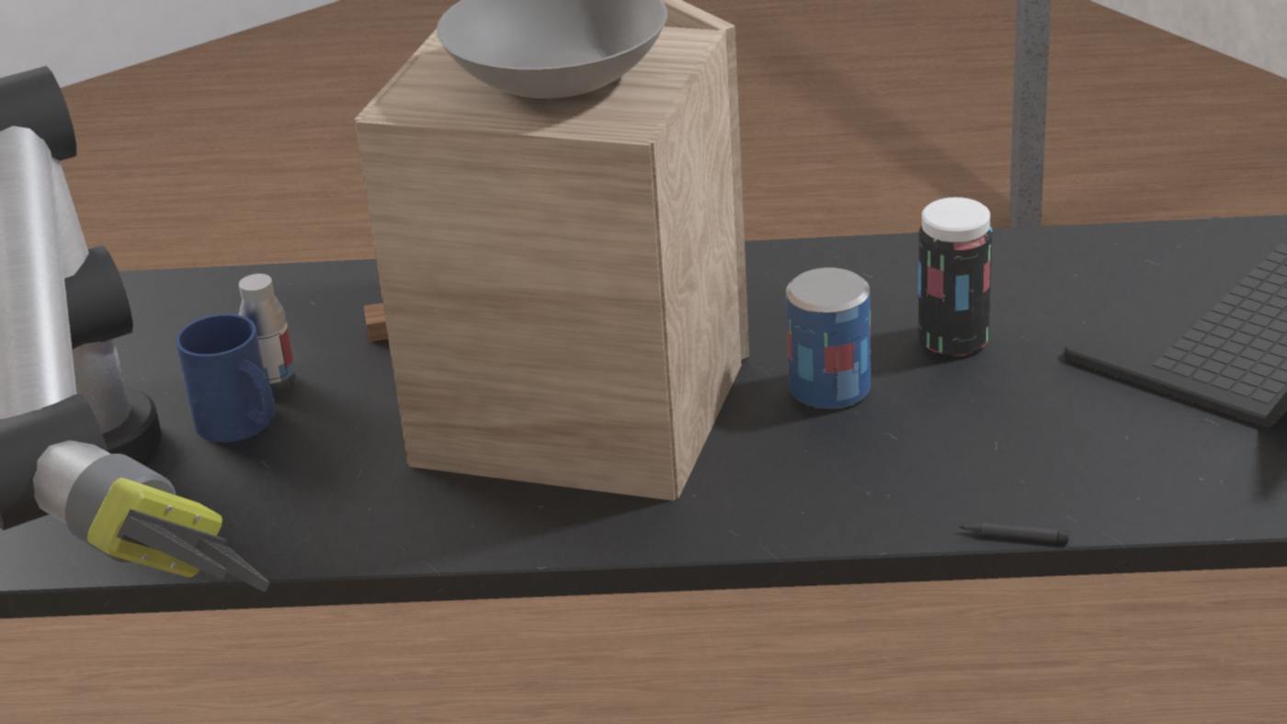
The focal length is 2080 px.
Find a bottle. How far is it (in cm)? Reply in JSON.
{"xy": [269, 332], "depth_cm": 191.8}
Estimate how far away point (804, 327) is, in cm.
183.3
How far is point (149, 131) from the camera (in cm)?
461.7
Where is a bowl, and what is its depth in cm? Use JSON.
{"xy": [550, 42], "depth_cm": 175.2}
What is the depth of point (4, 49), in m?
4.73
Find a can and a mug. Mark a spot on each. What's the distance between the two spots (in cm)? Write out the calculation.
Can: pixel (828, 338), depth ≈ 183.0 cm
Mug: pixel (225, 378), depth ≈ 186.0 cm
Offset across the image ≈ 53.7 cm
Depth offset = 186.0 − 183.0 = 3.0 cm
Total distance = √(offset across the image² + depth offset²) = √(53.7² + 3.0²) = 53.8 cm
